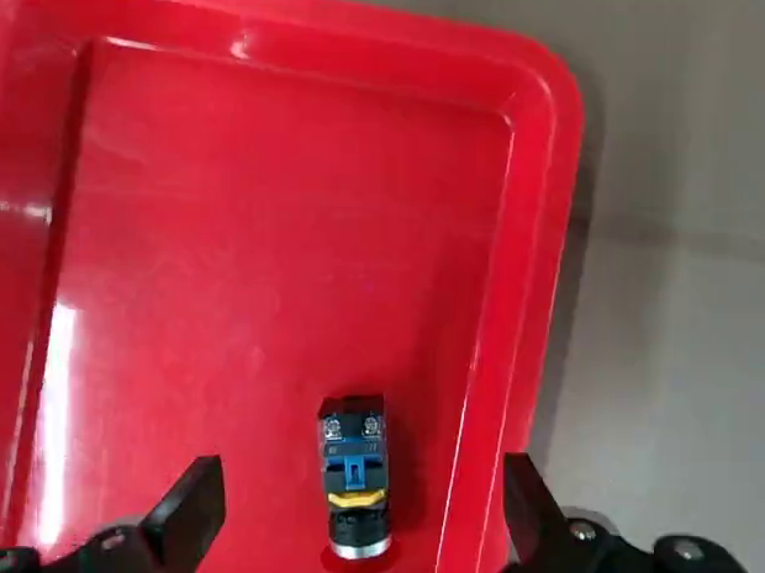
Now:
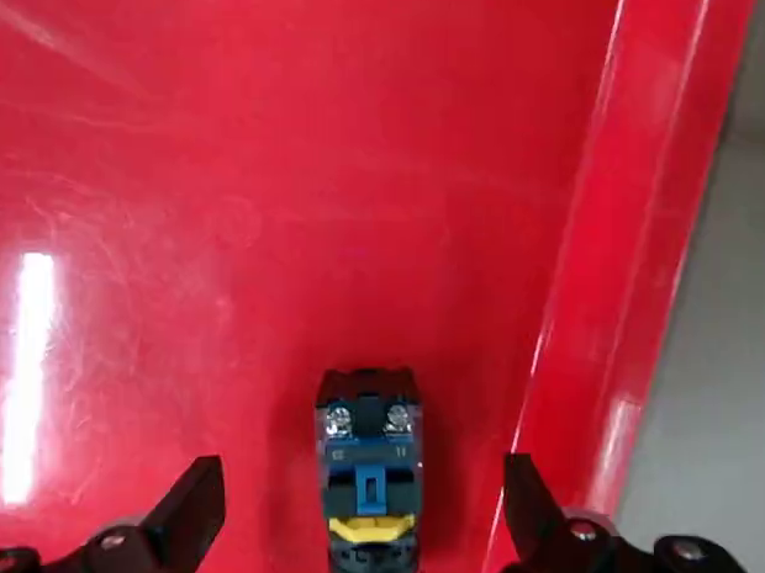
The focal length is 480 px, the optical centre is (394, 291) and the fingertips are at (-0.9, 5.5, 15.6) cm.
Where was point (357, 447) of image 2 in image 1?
[345, 445]
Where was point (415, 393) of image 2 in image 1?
[382, 409]
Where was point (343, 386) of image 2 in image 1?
[335, 406]
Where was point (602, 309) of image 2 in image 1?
[508, 324]
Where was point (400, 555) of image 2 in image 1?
[377, 519]
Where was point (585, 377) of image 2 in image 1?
[499, 385]
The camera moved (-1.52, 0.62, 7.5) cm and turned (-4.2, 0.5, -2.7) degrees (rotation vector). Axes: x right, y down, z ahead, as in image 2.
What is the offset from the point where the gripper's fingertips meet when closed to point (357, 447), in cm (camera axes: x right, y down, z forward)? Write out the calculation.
Match in image 1: (345, 445)
Lens distortion: small
Without the rotation = (345, 445) rotated by (4.2, -0.5, 2.7) degrees = (336, 405)
Parallax in y = 405 − 447 = -42 px
Pixels from centre = 405 − 291 = 114 px
Depth = (focal length × move down − pixels from centre × move ahead) ÷ parallax = (480 × 0.62 − 114 × 7.5) ÷ (-42) = (297.6 − 855) ÷ (-42) = -557.4 ÷ (-42) = 13.3 cm
Right of the camera = (x − centre x) × depth ÷ focal length = (357 − 394) × 13.3 ÷ 480 = -1.0 cm
Down from the camera = (y − centre y) × depth ÷ focal length = (447 − 291) × 13.3 ÷ 480 = 4.3 cm
From the fingertips = (right, down, depth) − fingertips = (-1.0, 4.3, 13.3) − (-0.9, 5.5, 15.6) = (-0.1, -1.2, -2.3) cm
If I closed now, would that point be between the fingertips? maybe
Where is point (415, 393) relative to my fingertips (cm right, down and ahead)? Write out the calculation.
Match in image 1: (382, 409)
Lens distortion: small
Without the rotation = (382, 409) rotated by (4.2, -0.5, 2.7) degrees = (373, 372)
Parallax in x = 373 − 415 = -42 px
Pixels from centre = 373 − 394 = -21 px
Depth = (focal length × move right − pixels from centre × move ahead) ÷ parallax = (480 × (-1.52) − (-21) × 7.5) ÷ (-42) = (-729.6 − (-157.5)) ÷ (-42) = -572.1 ÷ (-42) = 13.6 cm
Right of the camera = (x − centre x) × depth ÷ focal length = (415 − 394) × 13.6 ÷ 480 = 0.6 cm
Down from the camera = (y − centre y) × depth ÷ focal length = (393 − 291) × 13.6 ÷ 480 = 2.9 cm
From the fingertips = (right, down, depth) − fingertips = (0.6, 2.9, 13.6) − (-0.9, 5.5, 15.6) = (1.5, -2.6, -2.0) cm
If I closed now, would that point be between the fingertips? no
